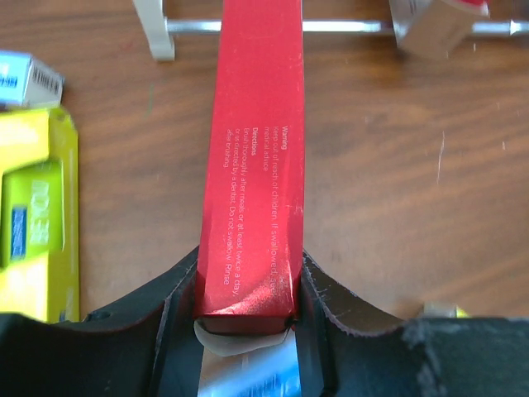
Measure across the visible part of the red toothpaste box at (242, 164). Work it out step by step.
Real size ~ 3.7 cm
Edges: (208, 162), (303, 170)
Apparent size = sqrt((303 - 208)**2 + (170 - 162)**2) = 95 px
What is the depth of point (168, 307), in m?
0.087
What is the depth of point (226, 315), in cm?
10.3
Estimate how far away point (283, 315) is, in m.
0.102
